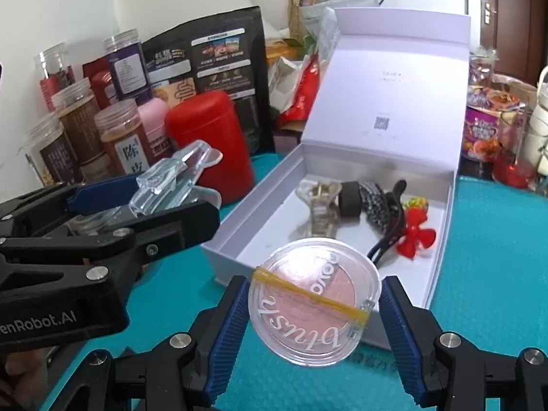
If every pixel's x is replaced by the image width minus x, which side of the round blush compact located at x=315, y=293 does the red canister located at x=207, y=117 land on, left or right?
right
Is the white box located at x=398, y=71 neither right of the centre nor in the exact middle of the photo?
no
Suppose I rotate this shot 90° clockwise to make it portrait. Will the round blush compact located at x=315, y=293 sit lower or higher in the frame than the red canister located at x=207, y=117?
lower
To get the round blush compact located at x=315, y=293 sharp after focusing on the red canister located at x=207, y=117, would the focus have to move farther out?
no
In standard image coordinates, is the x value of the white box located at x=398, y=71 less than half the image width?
no
